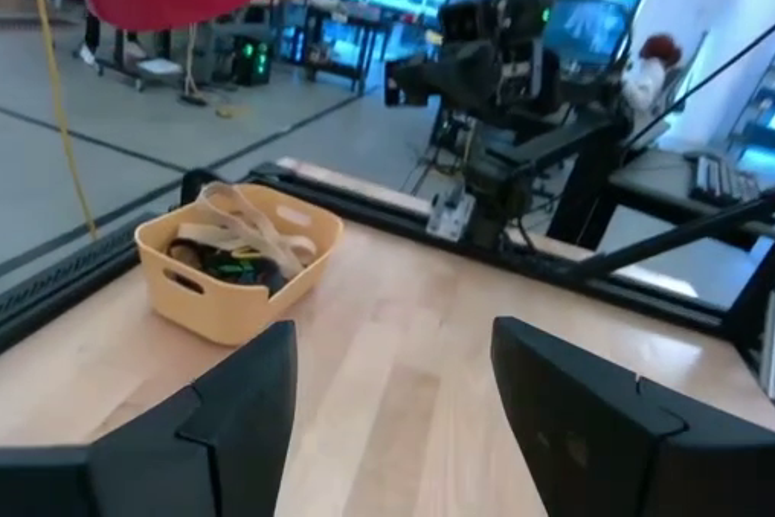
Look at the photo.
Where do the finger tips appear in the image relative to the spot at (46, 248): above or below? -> below
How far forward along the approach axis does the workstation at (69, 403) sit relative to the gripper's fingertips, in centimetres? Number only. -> 20.5
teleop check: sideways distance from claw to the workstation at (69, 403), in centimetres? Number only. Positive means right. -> -21.6
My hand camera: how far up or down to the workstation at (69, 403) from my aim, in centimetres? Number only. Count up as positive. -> -17.8
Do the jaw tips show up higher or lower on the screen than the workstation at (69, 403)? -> higher
